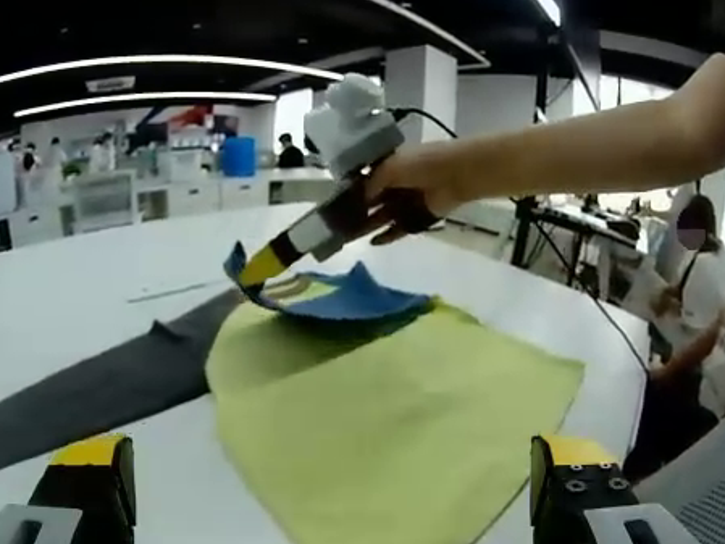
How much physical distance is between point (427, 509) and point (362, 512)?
1.70 inches

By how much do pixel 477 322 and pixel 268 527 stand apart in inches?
14.29

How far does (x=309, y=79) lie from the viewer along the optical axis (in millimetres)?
5460

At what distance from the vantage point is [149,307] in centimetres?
40.6

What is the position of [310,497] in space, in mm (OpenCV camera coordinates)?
(-31, 145, 185)

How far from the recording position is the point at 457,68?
4388mm

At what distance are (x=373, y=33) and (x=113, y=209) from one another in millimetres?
3712

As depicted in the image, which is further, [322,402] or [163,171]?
[163,171]

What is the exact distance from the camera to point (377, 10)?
299.5 centimetres

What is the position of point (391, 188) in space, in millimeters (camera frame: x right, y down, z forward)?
(24, -67, 270)

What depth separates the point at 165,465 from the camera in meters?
0.19

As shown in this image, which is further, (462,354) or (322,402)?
(462,354)

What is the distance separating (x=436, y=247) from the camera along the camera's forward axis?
0.80 m

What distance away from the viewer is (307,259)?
648mm

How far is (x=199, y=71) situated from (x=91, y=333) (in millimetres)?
6024

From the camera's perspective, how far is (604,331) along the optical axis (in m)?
0.46

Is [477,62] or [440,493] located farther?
[477,62]

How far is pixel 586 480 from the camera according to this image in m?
0.07

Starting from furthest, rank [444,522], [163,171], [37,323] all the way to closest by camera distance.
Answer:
[163,171], [37,323], [444,522]

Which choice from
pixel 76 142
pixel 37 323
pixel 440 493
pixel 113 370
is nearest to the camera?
pixel 440 493

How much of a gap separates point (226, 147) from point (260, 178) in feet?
1.33

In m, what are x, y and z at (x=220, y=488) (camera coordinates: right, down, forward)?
(-0.093, 0.144, 0.181)

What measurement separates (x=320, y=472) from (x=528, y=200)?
884 mm
